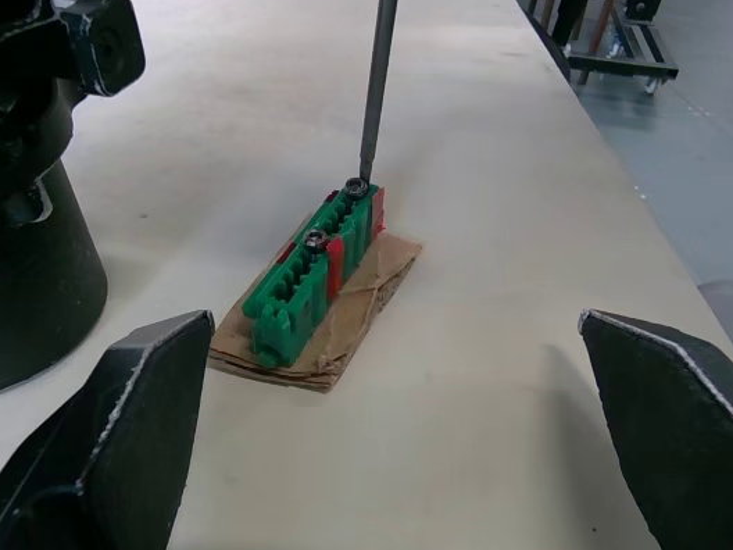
(1) For my depth test, please say which of pixel column 240, row 261 and the small green block located at column 319, row 267 is the farther object. Reply in plain English.
Solution: Of pixel column 240, row 261 and the small green block located at column 319, row 267, the more remote from the camera is pixel column 240, row 261.
(2) Checking: how far is the small green block located at column 319, row 267 from pixel column 290, row 207? No need to be exact. Reply in plain English.
Solution: From the small green block located at column 319, row 267 to pixel column 290, row 207 it is 2 in.
(3) Is pixel column 183, row 495 or is pixel column 290, row 207 the farther one from the camera? Reply in plain English.
Solution: Comparing pixel column 290, row 207 and pixel column 183, row 495, the more distant object is pixel column 290, row 207.
(4) Pixel column 603, row 290 is how far from pixel column 183, row 495? No need to be exact. Reply in plain English.
Solution: Pixel column 183, row 495 and pixel column 603, row 290 sit about 4 in from each other.
(5) Who is nearer to the camera, pixel column 603, row 290 or pixel column 6, row 260? Reply in plain English.
Solution: Pixel column 603, row 290 and pixel column 6, row 260 differ in depth, and the closer of them is pixel column 6, row 260.
(6) depth of pixel column 489, row 529
No need to be exact. Reply in plain English.
Solution: The picture puts pixel column 489, row 529 at a depth of 3 in.
(7) Estimate, in the real 3D scene, the distance from pixel column 6, row 260 to pixel column 357, row 536. No need to be exact. Reply in plain English.
Solution: Measured point to point, pixel column 6, row 260 and pixel column 357, row 536 are 3 in apart.
(8) What's the distance from my viewpoint to pixel column 357, row 536? No need to be exact. Reply in plain English.
Solution: The distance from the camera to pixel column 357, row 536 is 3 in.
